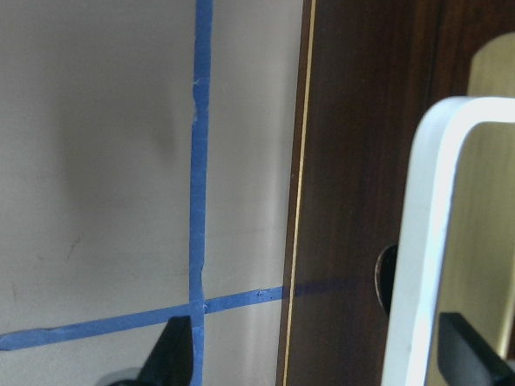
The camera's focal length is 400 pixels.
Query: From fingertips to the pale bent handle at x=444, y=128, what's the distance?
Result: 90mm
